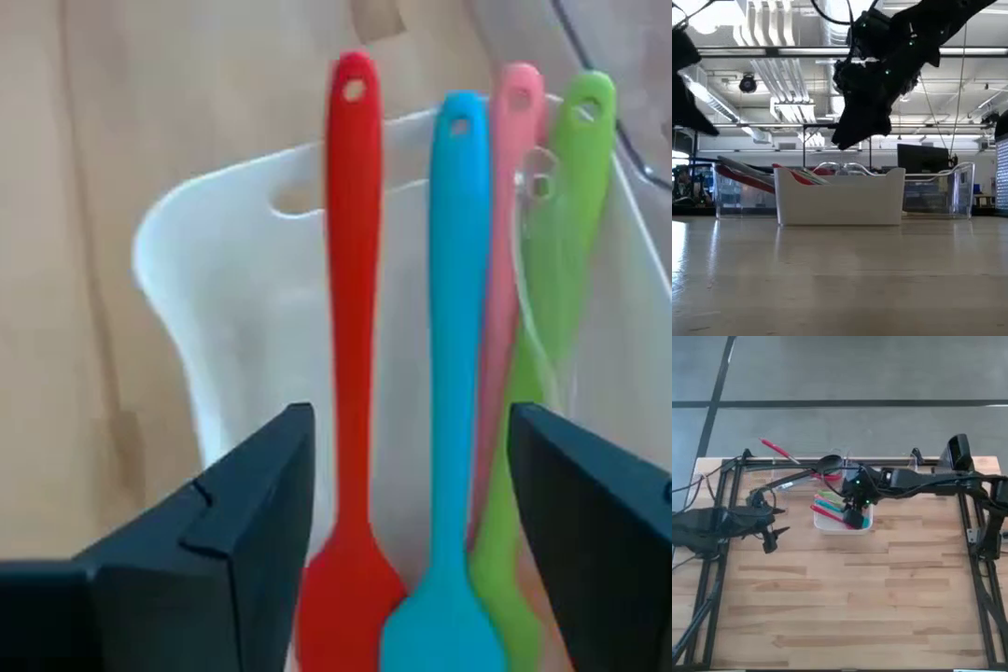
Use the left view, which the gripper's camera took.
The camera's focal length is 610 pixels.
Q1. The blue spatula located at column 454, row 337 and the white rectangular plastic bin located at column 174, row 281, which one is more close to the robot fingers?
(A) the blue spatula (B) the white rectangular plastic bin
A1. (A)

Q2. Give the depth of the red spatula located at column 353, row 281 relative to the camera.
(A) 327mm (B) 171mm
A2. (B)

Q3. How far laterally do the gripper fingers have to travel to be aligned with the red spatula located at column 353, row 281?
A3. Left: 15mm.

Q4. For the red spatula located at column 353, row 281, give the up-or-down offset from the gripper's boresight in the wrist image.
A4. Up: 8mm.

